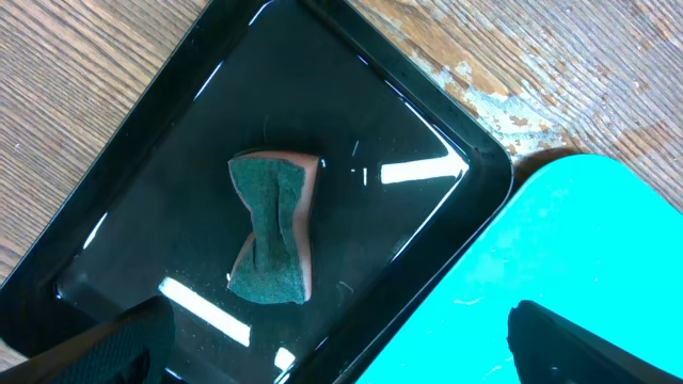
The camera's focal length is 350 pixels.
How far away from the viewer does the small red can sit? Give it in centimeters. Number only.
not visible

